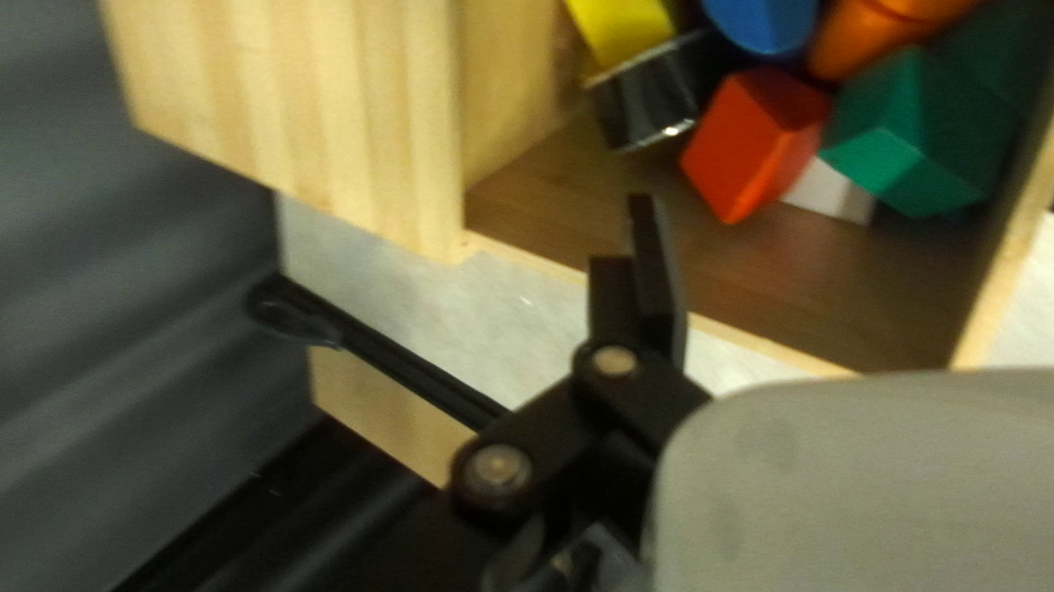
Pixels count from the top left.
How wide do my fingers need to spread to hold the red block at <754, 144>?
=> 37 millimetres
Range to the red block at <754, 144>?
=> 246 millimetres
